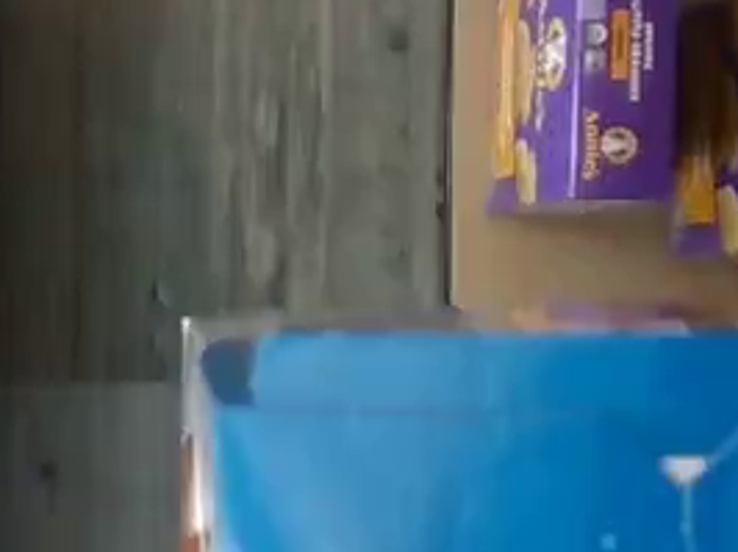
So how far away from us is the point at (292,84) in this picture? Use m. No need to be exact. 1.01m
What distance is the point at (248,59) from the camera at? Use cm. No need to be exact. 100cm
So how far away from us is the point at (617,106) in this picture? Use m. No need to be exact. 0.76m
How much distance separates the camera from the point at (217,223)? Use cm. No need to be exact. 100cm
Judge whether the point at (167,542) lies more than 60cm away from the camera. yes
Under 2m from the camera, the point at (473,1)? yes
